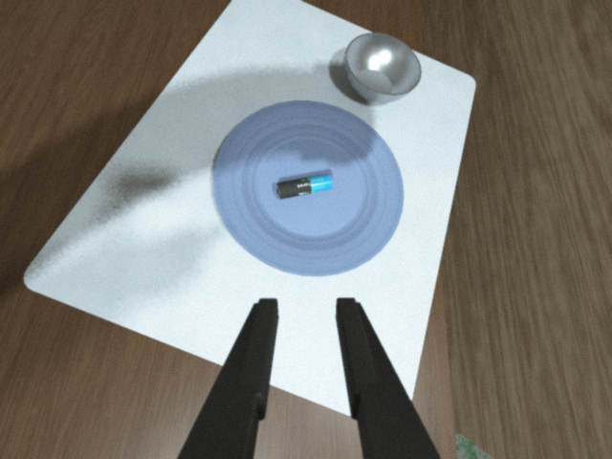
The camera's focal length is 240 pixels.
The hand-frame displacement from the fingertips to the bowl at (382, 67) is 12.6 centimeters to the right, 15.3 centimeters up and 39.7 centimeters forward.
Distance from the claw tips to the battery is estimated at 22.5 centimeters.
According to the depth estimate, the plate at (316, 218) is 30.9 centimeters from the camera.
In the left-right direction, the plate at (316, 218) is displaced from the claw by 1.3 centimeters to the right.
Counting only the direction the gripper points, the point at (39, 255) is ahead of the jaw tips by 15.7 centimeters.
